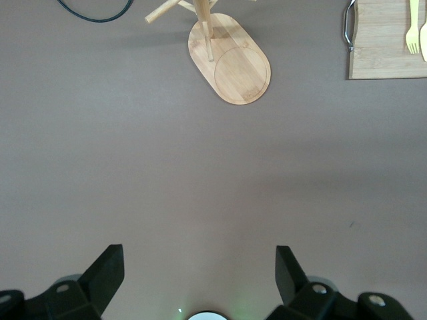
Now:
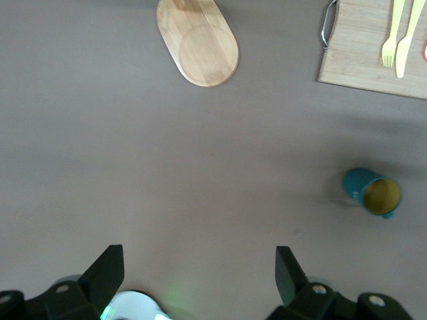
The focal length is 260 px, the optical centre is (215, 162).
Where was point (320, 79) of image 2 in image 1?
[351, 77]
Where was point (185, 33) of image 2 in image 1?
[217, 59]
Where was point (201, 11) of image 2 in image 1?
[229, 36]
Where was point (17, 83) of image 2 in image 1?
[67, 134]
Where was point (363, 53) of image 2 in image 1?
[388, 45]
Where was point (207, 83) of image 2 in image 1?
[245, 101]
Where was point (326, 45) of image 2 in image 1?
[351, 45]
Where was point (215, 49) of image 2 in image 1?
[247, 67]
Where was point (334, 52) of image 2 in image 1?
[360, 49]
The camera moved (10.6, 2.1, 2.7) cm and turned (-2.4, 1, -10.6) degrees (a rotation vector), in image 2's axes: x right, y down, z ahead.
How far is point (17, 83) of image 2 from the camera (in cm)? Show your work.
In image 1: (67, 134)
Lens distortion: small
With the camera's turn undone = (67, 134) rotated by (2.4, -1, 10.6) degrees = (69, 95)
Parallax in x = 69 - 17 = 52 px
Pixels from centre = 69 - 215 = -146 px
Depth = (focal length * move right - pixels from centre * move ahead) / parallax = (260 * 10.6 - (-146) * 2.7) / 52 = (2756 - (-394.2)) / 52 = 3150.2 / 52 = 60.6 cm
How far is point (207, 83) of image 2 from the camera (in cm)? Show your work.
In image 1: (245, 101)
Lens distortion: small
With the camera's turn undone = (245, 101) rotated by (2.4, -1, 10.6) degrees = (253, 96)
Parallax in x = 253 - 207 = 46 px
Pixels from centre = 253 - 215 = 38 px
Depth = (focal length * move right - pixels from centre * move ahead) / parallax = (260 * 10.6 - 38 * 2.7) / 46 = (2756 - 102.6) / 46 = 2653.4 / 46 = 57.7 cm
